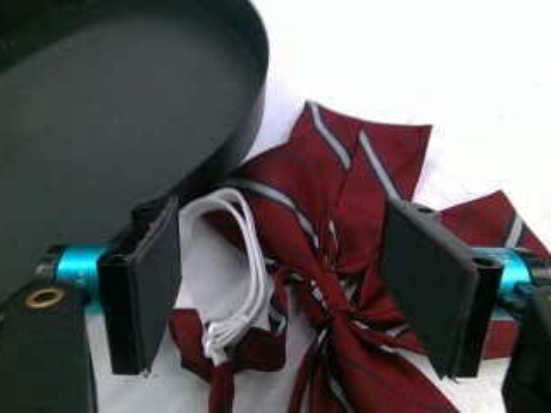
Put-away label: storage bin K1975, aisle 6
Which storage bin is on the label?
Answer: Bin K1975
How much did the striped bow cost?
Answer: I can't tell from the photo what the bow cost.
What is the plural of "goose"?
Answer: The plural of "goose" is "geese".
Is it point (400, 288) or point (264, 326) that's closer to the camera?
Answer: point (400, 288)
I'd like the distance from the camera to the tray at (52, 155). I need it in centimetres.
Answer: 16.8
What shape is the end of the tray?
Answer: The visible end of the tray is rounded.
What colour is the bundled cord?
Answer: The bundled cord is white.
